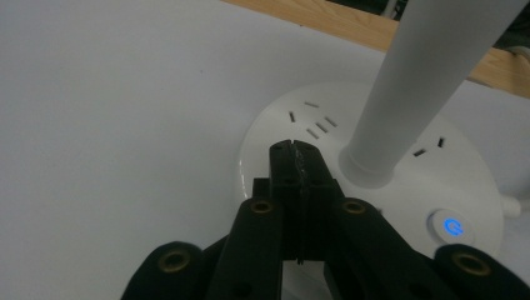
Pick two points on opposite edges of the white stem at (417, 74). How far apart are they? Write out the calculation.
Real size ≈ 2.2 cm
Edges: (387, 50), (448, 98)
Size in the image = √((448 − 387)² + (98 − 50)²) = 78 px
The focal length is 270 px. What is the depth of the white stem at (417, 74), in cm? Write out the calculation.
Depth = focal length × real size / size in the image = 270 × 2.2 / 78 = 7.6 cm
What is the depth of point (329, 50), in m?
0.223
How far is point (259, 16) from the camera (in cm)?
25.1
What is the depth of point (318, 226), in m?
0.075
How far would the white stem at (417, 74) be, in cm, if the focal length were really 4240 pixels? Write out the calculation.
Depth = focal length × real size / size in the image = 4240 × 2.2 / 78 = 119.6 cm
